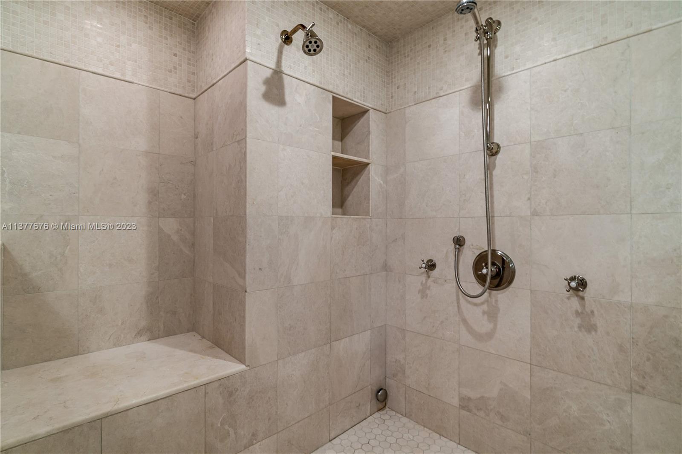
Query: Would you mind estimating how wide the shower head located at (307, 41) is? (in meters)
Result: 0.11
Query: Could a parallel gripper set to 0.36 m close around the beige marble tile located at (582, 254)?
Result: Yep
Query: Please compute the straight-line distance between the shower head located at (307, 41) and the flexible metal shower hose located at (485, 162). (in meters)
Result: 0.83
